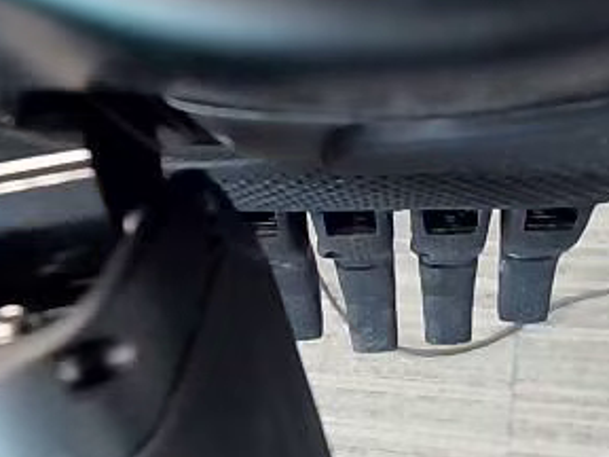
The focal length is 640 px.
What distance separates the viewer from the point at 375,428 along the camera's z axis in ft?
2.260

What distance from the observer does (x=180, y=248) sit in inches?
2.56

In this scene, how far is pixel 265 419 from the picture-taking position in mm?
68

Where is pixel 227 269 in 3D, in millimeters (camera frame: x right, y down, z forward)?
(-8, 4, 69)

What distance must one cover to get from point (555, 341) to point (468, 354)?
0.092m

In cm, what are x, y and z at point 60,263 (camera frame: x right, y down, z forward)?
(-2.3, 0.3, 6.4)

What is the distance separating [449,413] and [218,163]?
2.079 ft

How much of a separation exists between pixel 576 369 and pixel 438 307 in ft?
1.710

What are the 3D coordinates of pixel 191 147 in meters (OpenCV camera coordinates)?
(-0.012, -0.009, 0.072)

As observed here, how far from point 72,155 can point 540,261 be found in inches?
4.35

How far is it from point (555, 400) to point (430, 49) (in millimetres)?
642

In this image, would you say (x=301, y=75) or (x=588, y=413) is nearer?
(x=301, y=75)

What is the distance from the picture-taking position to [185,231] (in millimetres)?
67

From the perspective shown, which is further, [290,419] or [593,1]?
[290,419]

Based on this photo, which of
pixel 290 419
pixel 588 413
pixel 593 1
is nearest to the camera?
pixel 593 1

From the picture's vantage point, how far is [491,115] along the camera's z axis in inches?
2.50

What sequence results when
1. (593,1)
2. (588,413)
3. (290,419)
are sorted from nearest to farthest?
(593,1), (290,419), (588,413)

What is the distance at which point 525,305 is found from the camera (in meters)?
0.164

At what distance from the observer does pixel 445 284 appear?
0.159 m

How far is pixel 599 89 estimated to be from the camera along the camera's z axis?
5.9 centimetres

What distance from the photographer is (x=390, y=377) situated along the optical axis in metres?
0.694

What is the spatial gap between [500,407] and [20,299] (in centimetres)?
64.2

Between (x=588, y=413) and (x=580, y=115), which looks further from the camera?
(x=588, y=413)
